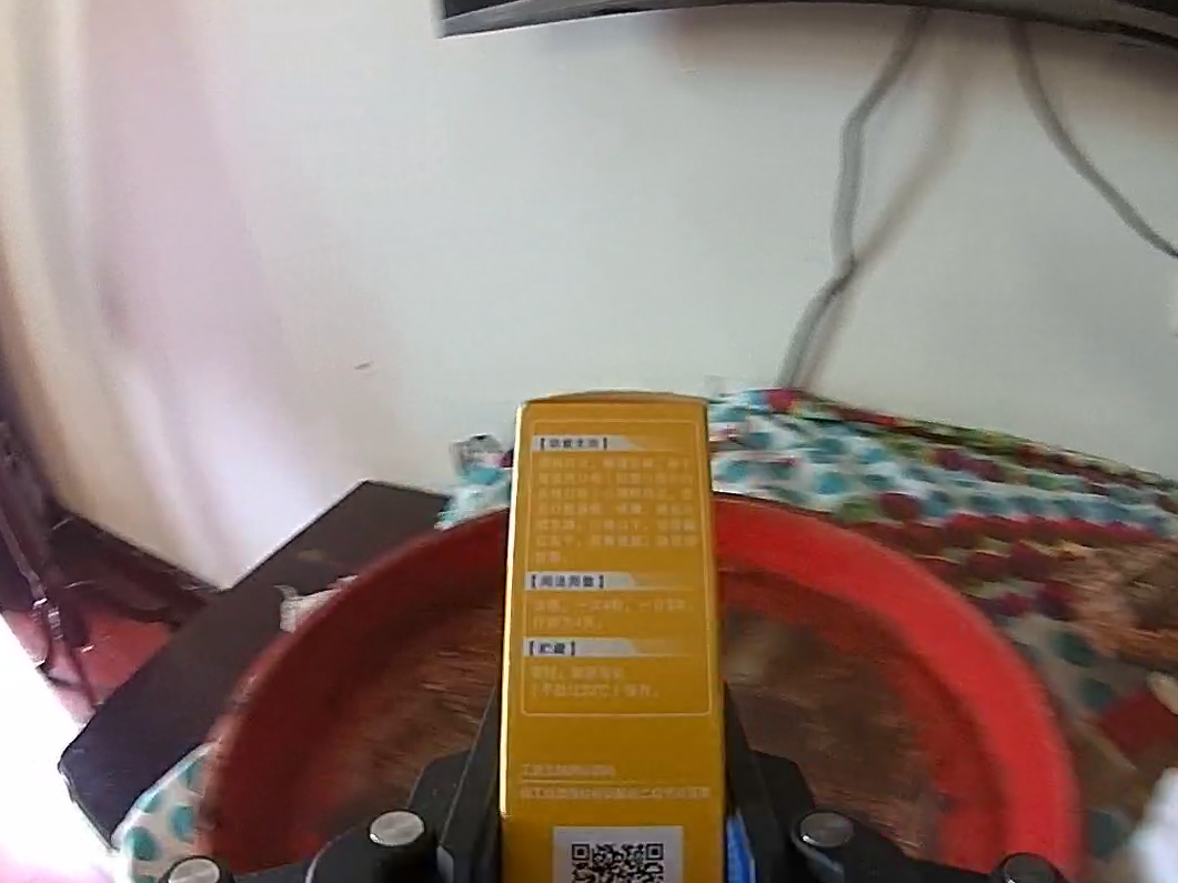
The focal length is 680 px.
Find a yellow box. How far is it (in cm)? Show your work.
Position in the image: (611, 613)
Endpoints: (503, 686), (721, 686)
Span in the image = 721 - 503 = 218 px
Actual span ≈ 2.9 cm
Distance from the camera = focal length · actual span / span in the image = 680 · 2.9 / 218 = 9.0 cm
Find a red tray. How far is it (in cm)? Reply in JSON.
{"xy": [290, 774], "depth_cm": 24.7}
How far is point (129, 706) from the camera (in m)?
0.471
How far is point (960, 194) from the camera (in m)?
0.372
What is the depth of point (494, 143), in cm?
49.5
